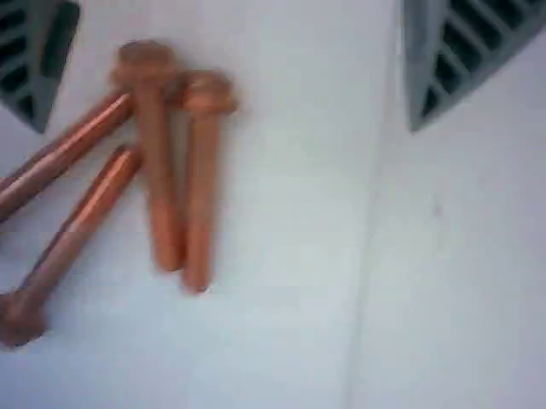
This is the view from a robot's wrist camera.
How far back from the lens is point 417,341? Measure in mm. Answer in JSON.
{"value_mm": 228}
